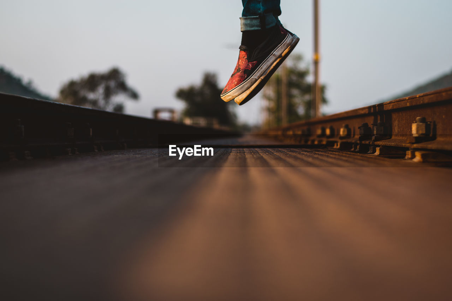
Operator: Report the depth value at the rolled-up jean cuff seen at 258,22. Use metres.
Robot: 1.006 m
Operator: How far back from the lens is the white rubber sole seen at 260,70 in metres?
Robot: 1.026 m
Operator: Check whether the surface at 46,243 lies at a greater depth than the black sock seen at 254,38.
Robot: No
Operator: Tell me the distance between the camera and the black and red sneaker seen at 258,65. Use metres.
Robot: 1.031 m
